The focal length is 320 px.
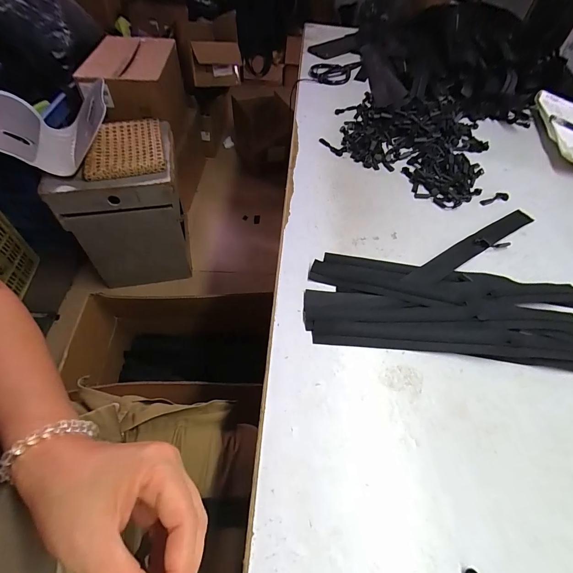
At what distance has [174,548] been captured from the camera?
0.592ft

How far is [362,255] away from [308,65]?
629mm

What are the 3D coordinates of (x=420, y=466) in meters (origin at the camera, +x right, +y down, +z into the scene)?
(0.127, 0.170, 0.303)

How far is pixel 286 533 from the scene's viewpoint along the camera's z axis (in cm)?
27.2

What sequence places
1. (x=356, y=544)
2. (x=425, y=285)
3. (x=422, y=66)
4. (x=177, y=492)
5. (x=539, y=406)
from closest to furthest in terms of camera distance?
(x=177, y=492) < (x=356, y=544) < (x=539, y=406) < (x=425, y=285) < (x=422, y=66)

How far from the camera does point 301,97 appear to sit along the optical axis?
2.350 feet

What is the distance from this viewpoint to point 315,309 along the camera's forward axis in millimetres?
401

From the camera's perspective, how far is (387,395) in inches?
13.61

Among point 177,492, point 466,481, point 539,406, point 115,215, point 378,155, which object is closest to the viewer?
point 177,492

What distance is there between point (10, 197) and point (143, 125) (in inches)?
20.90

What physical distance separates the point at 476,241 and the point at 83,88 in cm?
131.5

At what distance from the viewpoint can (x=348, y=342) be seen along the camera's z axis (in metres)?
0.38

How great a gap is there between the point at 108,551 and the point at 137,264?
3.675ft

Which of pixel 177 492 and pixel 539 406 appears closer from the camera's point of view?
pixel 177 492

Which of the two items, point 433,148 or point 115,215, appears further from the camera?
point 115,215

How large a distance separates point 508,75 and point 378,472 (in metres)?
0.87

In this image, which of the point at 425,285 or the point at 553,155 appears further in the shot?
the point at 553,155

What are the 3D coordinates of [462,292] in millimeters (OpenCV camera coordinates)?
(229, 7, 415)

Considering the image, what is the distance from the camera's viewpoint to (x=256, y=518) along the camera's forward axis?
0.28m

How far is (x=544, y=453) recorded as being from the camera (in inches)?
12.41

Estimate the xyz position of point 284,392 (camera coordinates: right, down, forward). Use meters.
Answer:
(-0.002, 0.113, 0.340)

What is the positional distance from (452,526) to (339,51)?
1.10 m

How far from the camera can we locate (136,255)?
1.15m
